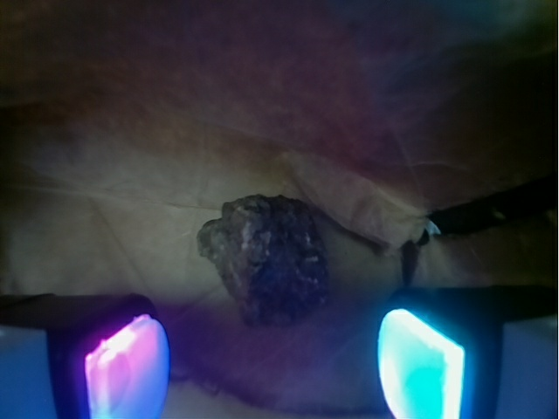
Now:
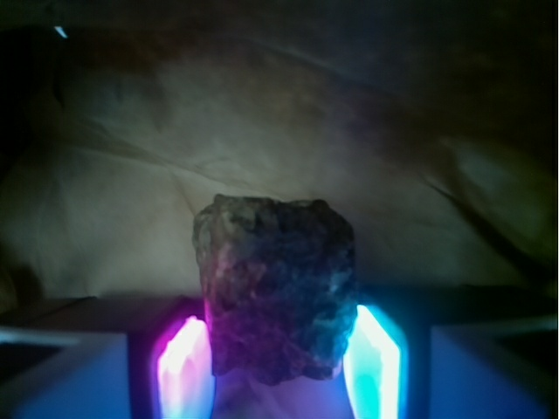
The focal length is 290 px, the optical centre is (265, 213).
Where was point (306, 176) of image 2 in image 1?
[191, 189]
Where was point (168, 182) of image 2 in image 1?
[84, 204]
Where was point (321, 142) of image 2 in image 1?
[200, 162]
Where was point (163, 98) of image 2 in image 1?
[75, 140]
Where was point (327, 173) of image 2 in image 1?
[207, 184]
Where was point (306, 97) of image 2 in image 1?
[184, 130]
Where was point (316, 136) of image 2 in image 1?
[196, 158]
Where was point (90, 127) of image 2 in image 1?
[19, 167]
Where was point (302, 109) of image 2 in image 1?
[182, 139]
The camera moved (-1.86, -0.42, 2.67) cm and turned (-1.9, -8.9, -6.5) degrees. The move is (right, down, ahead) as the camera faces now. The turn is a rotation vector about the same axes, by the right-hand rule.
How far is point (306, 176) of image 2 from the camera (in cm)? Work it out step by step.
In image 1: (191, 189)
Lens distortion: small
With the camera's turn undone = (191, 189) rotated by (1.9, 8.9, 6.5) degrees = (241, 175)
Parallax in x = 241 - 306 = -65 px
Pixels from centre = 241 - 265 = -24 px
Depth = (focal length × move right - pixels from centre × move ahead) / parallax = (290 × (-1.86) - (-24) × 2.67) / (-65) = (-539.4 - (-64.08)) / (-65) = -475.32 / (-65) = 7.3 cm
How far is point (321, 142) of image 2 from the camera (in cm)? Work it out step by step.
In image 1: (200, 162)
Lens distortion: small
With the camera's turn undone = (200, 162) rotated by (1.9, 8.9, 6.5) degrees = (252, 149)
Parallax in x = 252 - 321 = -69 px
Pixels from centre = 252 - 265 = -13 px
Depth = (focal length × move right - pixels from centre × move ahead) / parallax = (290 × (-1.86) - (-13) × 2.67) / (-69) = (-539.4 - (-34.71)) / (-69) = -504.69 / (-69) = 7.3 cm
